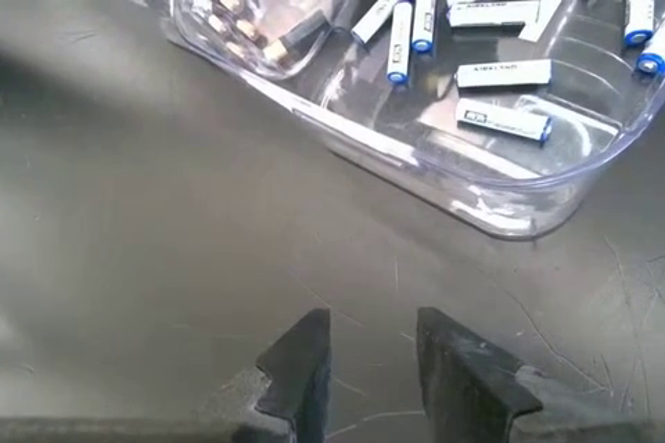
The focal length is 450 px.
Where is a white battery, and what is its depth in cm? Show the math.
Position in the image: (520, 123)
Endpoints: (458, 108), (550, 131)
Size in the image = √((550 - 458)² + (131 - 108)²) = 95 px
Real size ≈ 4.4 cm
Depth = focal length · real size / size in the image = 450 · 4.4 / 95 = 20.8 cm
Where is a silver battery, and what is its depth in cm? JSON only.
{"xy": [366, 33], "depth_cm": 25.0}
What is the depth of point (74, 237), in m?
0.328
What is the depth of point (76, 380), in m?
0.300
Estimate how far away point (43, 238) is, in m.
0.341
